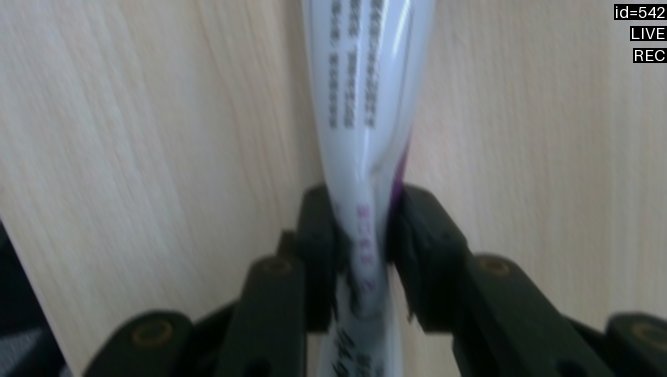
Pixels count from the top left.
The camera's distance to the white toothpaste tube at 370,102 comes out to 6 cm.
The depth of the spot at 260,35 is 10 cm.
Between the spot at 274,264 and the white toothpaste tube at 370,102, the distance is 4 cm.
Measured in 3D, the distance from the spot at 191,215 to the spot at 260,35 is 6 cm.
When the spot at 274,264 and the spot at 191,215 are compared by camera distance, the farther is the spot at 191,215.
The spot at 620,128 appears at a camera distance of 12 cm.
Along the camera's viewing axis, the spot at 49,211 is 10 cm out.
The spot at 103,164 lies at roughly 10 cm from the camera.
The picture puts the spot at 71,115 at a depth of 10 cm.
